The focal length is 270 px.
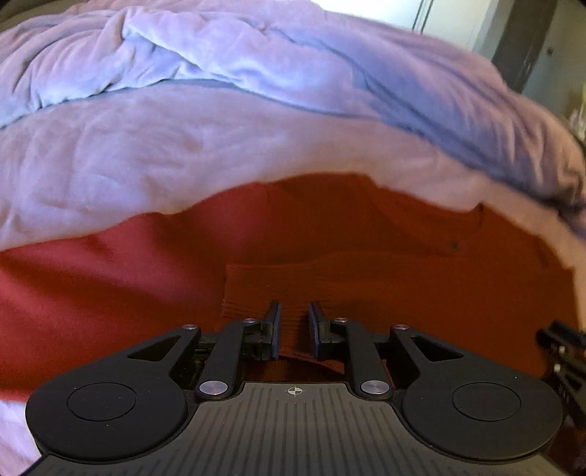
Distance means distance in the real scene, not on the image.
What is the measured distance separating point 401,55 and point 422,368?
0.48 metres

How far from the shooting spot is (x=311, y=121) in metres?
0.37

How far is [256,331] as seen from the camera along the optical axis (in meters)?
0.10

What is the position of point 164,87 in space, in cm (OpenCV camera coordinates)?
(-23.3, -28.0, 39.9)

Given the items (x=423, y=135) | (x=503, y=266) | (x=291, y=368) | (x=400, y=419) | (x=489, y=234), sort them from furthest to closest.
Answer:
(x=423, y=135) → (x=489, y=234) → (x=503, y=266) → (x=291, y=368) → (x=400, y=419)

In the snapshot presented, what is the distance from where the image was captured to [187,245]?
0.18 m

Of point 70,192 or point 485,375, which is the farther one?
point 70,192

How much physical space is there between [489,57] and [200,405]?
414.8 cm

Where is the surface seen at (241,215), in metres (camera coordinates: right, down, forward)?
(-0.041, -0.021, 0.214)

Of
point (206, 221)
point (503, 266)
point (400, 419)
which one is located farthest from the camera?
point (503, 266)

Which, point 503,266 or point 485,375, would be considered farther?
point 503,266

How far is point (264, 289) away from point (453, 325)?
0.15 meters

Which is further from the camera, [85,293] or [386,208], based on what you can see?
[386,208]

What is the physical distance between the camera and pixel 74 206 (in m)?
0.20

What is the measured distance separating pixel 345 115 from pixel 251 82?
167mm

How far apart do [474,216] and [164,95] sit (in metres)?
0.50

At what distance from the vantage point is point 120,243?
0.550 ft

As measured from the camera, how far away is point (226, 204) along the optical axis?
0.22 metres

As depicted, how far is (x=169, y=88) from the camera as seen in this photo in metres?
0.40

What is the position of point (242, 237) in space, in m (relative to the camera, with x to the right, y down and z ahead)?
(-0.038, -0.004, 0.202)

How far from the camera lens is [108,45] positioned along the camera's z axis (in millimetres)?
318

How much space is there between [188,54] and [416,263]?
1.588 feet

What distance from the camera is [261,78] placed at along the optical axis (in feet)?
1.28
